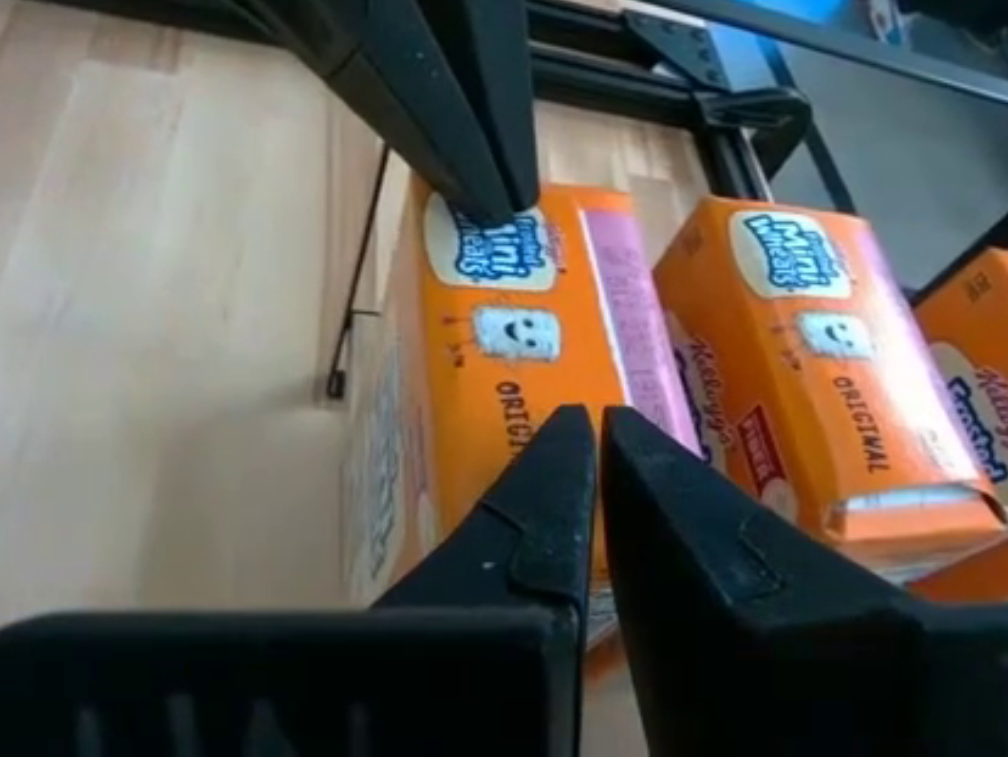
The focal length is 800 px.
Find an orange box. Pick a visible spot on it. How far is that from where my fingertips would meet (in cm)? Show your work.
Where the fingertips would meet: pixel (614, 449), depth: about 10.9 cm
Orange box: pixel (824, 419), depth: about 13.0 cm
Forward = object depth - fingertip depth = 13.0 - 10.9 = 2.1 cm
Right of the fingertips: about 3.7 cm
Down from the fingertips: about -0.1 cm
Total distance = sqrt(forward^2 + right^2 + down^2) = sqrt(2.1^2 + 3.7^2 + (-0.1)^2) = 4.3 cm
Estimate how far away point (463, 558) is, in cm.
6.5
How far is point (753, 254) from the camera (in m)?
0.152
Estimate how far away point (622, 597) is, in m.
0.092
